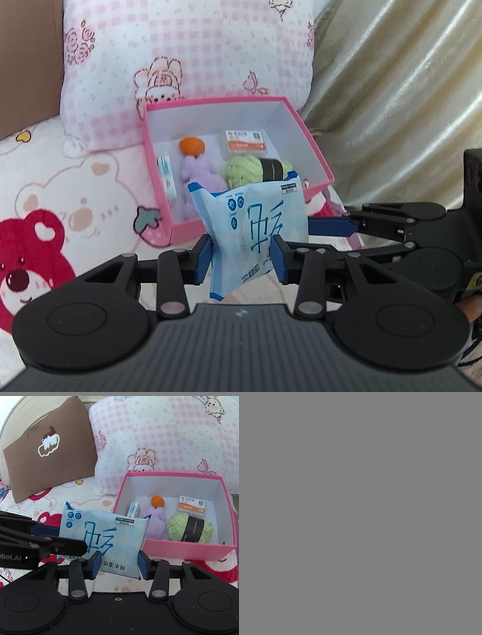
Measured from the camera, the pink box at (313, 155) sits behind the bear-print bedspread at (50, 211) by 12.2 cm.
Measured from the camera, the beige curtain at (395, 84) sits behind point (90, 98) by 20.7 cm.
Measured from the camera, point (222, 161) sits behind point (151, 80) by 10.0 cm.
When point (368, 6) and point (58, 133) are compared by distance to the camera, the closer is point (58, 133).
The real-world distance between the pink box at (313, 155) and the beige curtain at (395, 84) is approximately 40.3 cm.
Going straight from the bear-print bedspread at (50, 211) to point (90, 98) covers 20.2 cm.
From the look of it, point (163, 23) is 31.1 cm from the camera.
